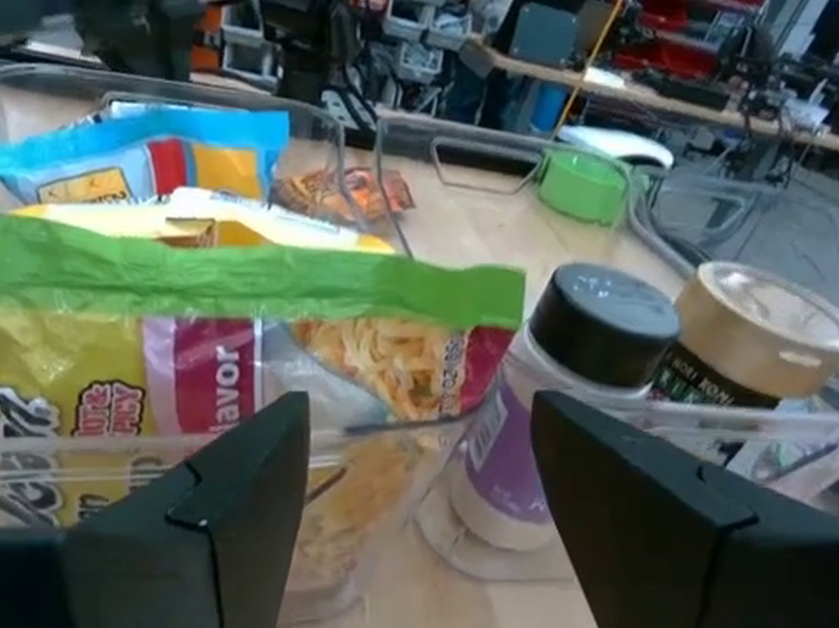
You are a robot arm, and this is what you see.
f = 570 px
**Question:** Along the horizontal axis of the image, is the spice jar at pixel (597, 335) left or right of the packet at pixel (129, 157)?
**Answer:** right

**Question:** Would the gripper fingertips undershoot the packet given a forward move of 2.7 inches? (yes/no)
**Answer:** yes

**Question:** As seen in the frame, should the packet be carried up or down to reach the spice jar?
**Answer:** down

**Question:** Is advancing the gripper 6 inches enough to take its fingertips past the spice jar? (yes/no)
**Answer:** yes

